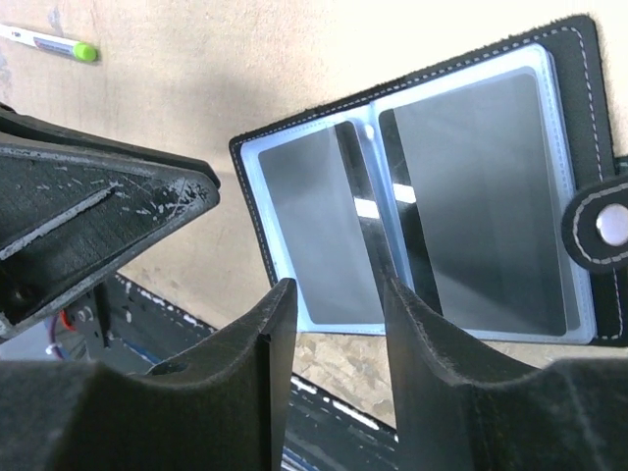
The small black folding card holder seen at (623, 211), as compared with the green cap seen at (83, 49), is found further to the right in the image.
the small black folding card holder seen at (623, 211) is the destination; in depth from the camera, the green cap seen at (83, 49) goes closer
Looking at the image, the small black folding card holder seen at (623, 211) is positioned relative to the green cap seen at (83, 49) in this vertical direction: down.
